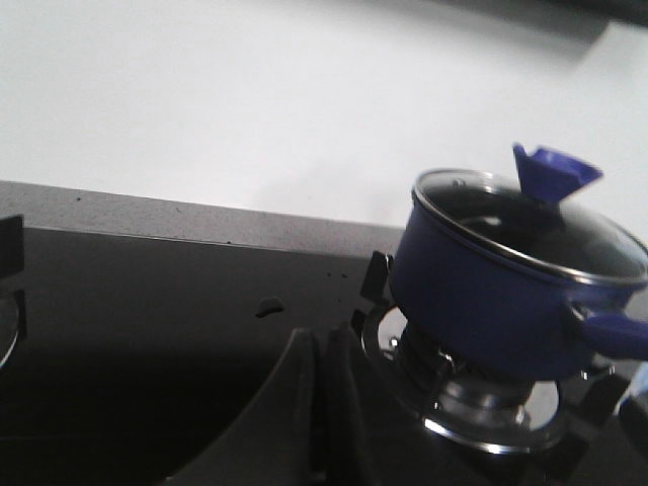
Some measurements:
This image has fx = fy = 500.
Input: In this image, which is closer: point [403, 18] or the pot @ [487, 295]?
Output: The pot @ [487, 295]
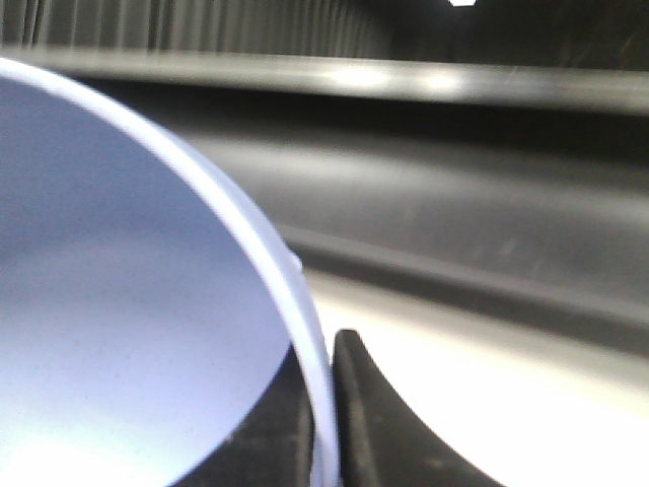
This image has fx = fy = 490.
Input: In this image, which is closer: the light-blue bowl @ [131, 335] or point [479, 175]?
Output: The light-blue bowl @ [131, 335]
